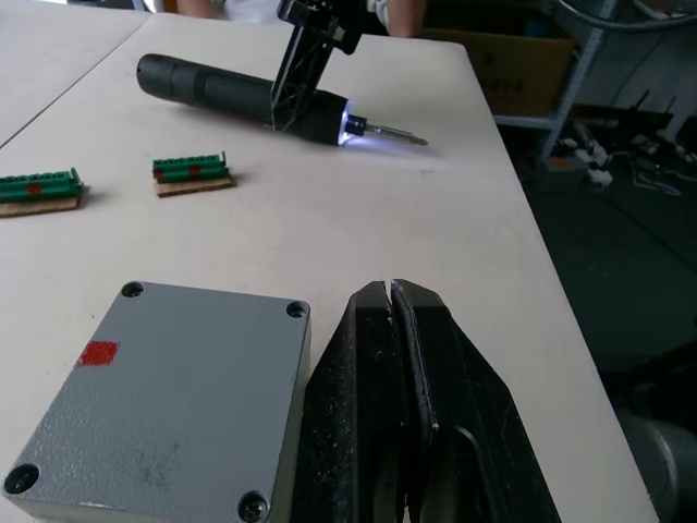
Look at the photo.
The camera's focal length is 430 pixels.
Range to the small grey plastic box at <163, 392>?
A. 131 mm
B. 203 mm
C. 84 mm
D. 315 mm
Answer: A.
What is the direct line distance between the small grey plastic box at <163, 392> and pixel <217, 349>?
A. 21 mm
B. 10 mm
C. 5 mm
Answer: A.
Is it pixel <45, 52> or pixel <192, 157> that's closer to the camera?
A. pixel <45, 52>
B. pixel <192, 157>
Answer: B.
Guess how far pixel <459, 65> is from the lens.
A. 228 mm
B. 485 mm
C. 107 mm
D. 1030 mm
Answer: B.
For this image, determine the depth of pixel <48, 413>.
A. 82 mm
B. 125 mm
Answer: B.
